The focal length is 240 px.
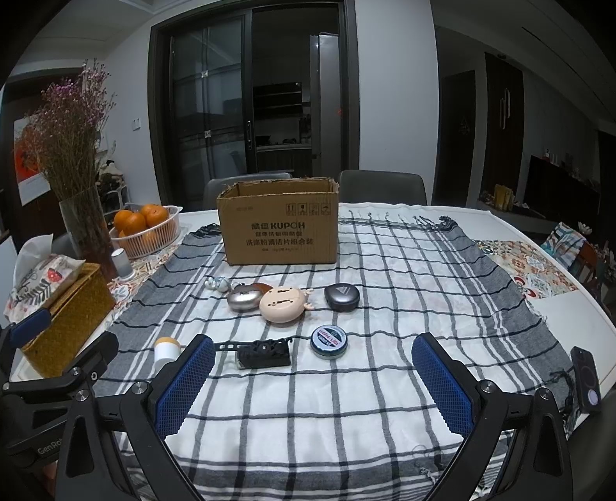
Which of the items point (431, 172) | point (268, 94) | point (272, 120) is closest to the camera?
point (431, 172)

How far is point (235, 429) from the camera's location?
0.197m

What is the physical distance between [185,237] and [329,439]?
60.3cm

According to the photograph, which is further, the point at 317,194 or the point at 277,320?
the point at 317,194

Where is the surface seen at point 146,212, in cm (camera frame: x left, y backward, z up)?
(46.0, -57.2, 11.6)

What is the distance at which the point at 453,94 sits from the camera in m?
2.190

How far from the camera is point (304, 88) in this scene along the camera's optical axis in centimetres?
293.4

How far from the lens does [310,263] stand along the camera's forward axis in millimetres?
487

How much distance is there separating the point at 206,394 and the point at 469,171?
3.353 m

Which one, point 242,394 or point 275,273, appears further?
point 275,273

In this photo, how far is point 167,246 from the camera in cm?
61.0

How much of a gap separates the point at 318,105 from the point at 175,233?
147.5 cm

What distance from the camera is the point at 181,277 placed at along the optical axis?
464mm

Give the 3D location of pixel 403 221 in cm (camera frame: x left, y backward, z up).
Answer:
(-29.5, -70.0, 9.3)

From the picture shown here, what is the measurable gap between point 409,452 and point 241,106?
189.1 cm

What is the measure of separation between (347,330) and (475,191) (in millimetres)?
3006

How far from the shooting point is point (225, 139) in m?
1.576

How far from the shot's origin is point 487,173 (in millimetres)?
2166

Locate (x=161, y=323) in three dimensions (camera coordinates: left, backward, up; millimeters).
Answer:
(251, -342, -119)

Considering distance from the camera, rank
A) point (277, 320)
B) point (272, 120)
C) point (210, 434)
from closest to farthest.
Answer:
point (210, 434)
point (277, 320)
point (272, 120)

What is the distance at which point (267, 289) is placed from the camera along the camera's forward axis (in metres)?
0.406

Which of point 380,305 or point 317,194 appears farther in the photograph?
point 317,194

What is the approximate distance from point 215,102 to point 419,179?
149.4 cm
